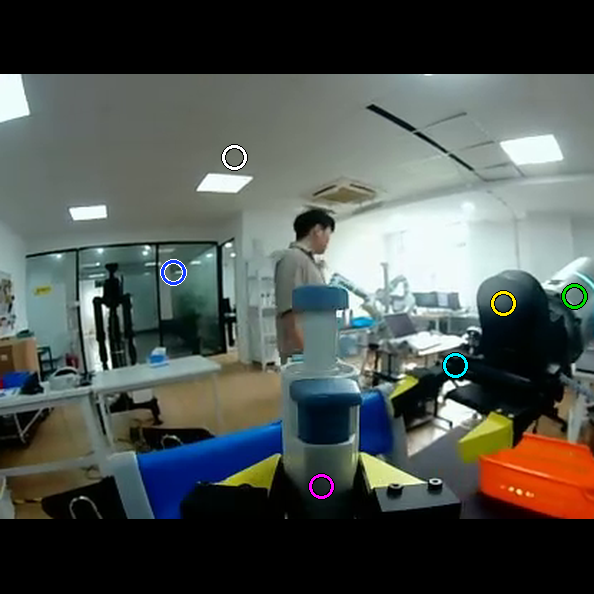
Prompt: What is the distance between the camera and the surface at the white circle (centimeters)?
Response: 293 cm.

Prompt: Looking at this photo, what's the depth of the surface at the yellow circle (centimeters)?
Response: 23 cm.

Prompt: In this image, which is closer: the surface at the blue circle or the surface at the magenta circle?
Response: The surface at the magenta circle.

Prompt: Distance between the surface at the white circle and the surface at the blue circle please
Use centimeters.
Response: 325 cm.

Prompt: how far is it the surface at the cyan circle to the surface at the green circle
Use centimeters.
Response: 17 cm.

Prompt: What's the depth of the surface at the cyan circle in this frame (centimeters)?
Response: 27 cm.

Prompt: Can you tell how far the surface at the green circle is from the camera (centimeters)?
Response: 23 cm.

